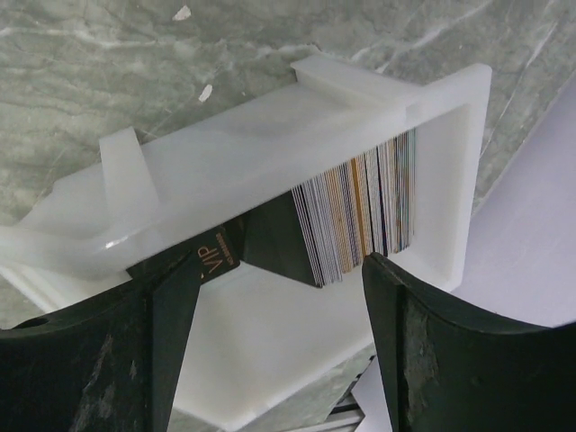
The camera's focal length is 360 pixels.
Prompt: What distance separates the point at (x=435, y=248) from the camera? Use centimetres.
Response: about 18 centimeters

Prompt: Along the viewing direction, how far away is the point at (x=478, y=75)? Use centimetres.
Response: about 12 centimeters

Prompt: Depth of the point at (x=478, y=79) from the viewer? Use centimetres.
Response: about 12 centimeters

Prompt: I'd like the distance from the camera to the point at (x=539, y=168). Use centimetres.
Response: about 33 centimeters

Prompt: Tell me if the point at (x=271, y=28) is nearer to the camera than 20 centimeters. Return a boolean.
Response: true

